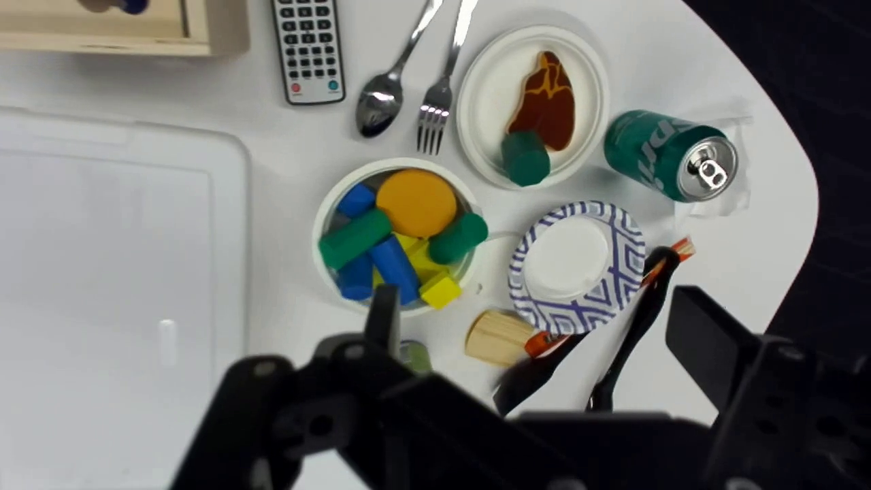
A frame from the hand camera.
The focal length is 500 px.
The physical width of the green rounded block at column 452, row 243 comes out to 0.029 m.
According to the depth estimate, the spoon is 0.432 m from the camera.
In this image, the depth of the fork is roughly 0.457 m.
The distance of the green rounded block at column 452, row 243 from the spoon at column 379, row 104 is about 0.137 m.
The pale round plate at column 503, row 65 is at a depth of 0.456 m.
